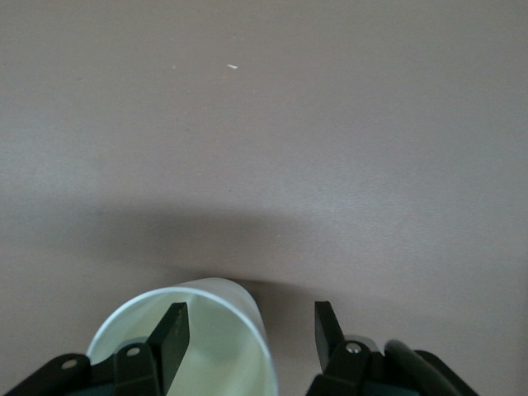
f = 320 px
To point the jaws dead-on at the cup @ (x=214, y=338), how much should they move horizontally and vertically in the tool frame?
Left 2.1 cm, then down 3.1 cm
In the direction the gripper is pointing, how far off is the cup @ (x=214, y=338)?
3.1 cm
